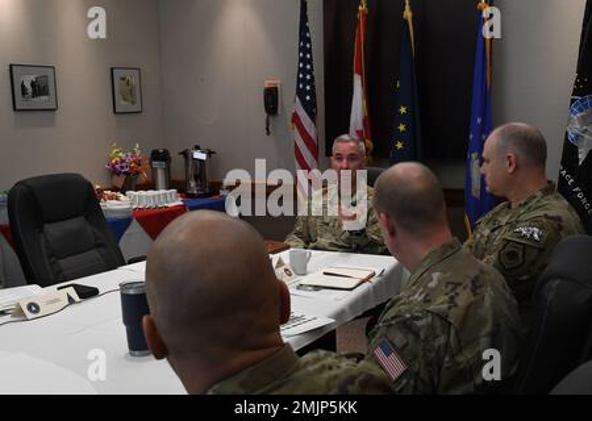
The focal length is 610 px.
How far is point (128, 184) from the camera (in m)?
5.05
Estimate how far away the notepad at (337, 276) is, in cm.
235.2
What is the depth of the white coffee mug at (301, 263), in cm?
244.2
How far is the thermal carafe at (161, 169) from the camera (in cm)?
531.6
